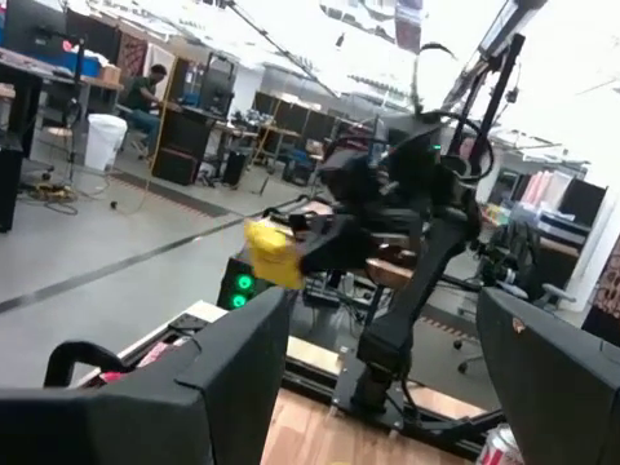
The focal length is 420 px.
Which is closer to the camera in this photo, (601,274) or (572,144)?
(601,274)

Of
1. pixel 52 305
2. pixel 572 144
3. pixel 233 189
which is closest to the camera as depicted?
pixel 52 305

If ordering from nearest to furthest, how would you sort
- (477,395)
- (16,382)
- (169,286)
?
1. (16,382)
2. (477,395)
3. (169,286)

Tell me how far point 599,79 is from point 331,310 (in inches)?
152.61

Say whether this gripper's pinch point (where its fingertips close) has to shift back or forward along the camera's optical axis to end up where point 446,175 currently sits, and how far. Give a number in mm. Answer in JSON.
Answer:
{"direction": "forward", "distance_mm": 387}

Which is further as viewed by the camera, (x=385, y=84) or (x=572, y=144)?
(x=385, y=84)

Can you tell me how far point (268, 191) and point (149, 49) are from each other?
2266 mm

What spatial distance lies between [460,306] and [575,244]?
122.7 centimetres

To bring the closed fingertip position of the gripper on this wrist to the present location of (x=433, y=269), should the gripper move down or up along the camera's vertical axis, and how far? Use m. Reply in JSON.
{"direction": "down", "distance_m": 0.040}

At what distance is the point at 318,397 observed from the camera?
722 mm

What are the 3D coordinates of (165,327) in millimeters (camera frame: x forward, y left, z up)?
(783, 258, -172)

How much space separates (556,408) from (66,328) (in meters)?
2.52

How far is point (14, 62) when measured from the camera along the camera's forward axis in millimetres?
3589

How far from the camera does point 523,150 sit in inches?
183.48

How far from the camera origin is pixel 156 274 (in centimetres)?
311.1

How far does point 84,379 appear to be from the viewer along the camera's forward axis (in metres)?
0.61

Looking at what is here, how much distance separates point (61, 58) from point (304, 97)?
8.581 feet

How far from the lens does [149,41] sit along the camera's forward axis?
5.34 meters

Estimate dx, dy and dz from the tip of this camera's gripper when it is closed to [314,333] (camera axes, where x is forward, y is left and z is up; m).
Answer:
(2.607, -0.016, -0.636)

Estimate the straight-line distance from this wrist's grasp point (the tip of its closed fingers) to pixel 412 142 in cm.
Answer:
36.4

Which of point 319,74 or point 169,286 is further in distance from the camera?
point 319,74

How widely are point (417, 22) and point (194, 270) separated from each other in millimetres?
3740

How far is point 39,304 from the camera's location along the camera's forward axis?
92.71 inches

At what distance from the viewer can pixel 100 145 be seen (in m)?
4.97

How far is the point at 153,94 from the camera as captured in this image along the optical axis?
544.3cm

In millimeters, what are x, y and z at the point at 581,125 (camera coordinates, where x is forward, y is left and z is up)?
(4410, -3056, 1201)

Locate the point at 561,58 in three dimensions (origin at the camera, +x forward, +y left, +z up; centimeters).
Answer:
(421.7, -268.6, 186.1)
